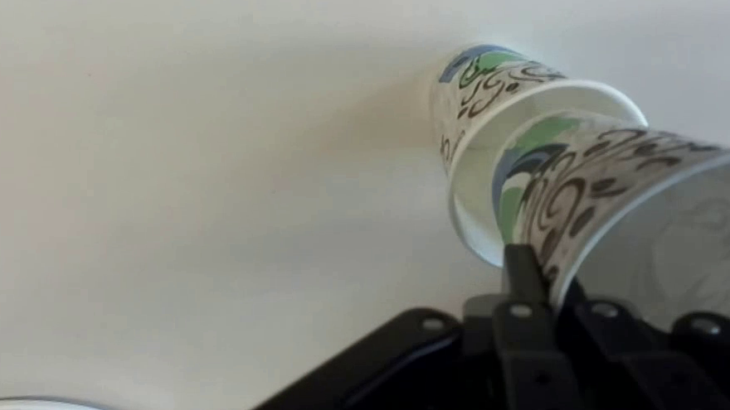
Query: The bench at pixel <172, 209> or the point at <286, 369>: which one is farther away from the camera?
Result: point at <286, 369>
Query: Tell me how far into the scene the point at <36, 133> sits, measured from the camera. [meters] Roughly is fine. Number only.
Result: 0.33
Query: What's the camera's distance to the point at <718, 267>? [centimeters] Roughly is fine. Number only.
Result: 17
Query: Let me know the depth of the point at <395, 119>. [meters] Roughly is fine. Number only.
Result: 0.34
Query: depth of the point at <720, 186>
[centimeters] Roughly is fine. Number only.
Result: 16
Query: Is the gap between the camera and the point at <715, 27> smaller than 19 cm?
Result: no
